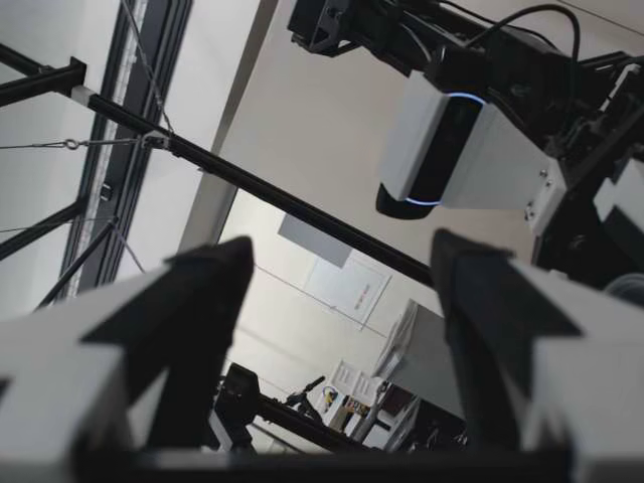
I'd like the distance from the camera to the point at column 202, row 23. Reply in plain English.
It's 3.32 m away.
How far into the scene is the point at column 121, row 18, counting from the camera? Reply in plain English.
It's roughly 3.19 m from the lens.
How far into the scene is the point at column 142, row 239, counting from the camera? Reply in plain English.
It's 3.97 m away.
What is the distance between the point at column 121, row 18 and the point at column 142, row 239, measured point to point? Reply in plain English.
I'd say 1.35 m.
